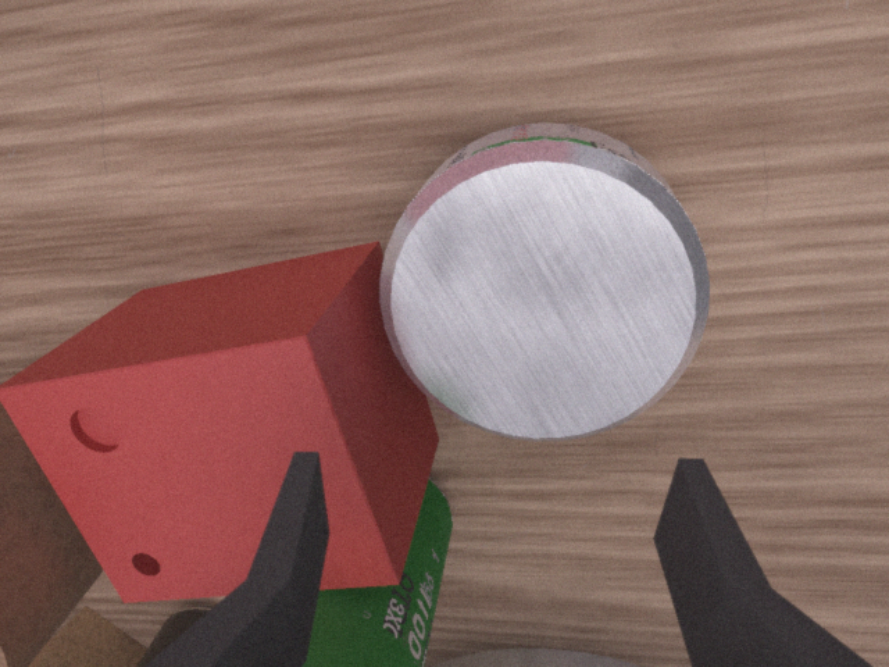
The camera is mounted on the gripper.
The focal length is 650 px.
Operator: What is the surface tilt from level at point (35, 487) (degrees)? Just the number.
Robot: 89
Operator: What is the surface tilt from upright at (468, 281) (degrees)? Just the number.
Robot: 90
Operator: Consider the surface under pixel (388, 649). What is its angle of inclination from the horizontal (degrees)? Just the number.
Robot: 90
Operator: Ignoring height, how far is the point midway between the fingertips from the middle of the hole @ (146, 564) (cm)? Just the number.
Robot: 12
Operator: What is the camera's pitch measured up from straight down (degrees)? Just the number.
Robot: 28
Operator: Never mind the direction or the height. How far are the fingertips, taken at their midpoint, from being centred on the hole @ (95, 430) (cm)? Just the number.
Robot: 10
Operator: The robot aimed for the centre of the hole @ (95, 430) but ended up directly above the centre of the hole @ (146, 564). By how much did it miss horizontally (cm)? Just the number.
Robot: 5
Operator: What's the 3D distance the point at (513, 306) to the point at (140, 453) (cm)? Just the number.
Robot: 10
